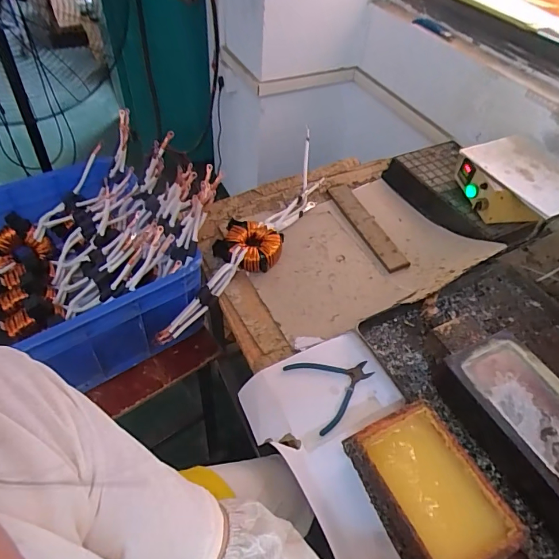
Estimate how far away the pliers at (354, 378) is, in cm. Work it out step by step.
Edge pixels: (283, 370), (364, 371)
Real size across the line of sight: about 13.4 cm
Size in pixels = sqrt((364 - 283)^2 + (371 - 370)^2) = 81 px
Focal length: about 420 px
Distance = focal length * real size / size in pixels = 420 * 13.4 / 81 = 69.5 cm
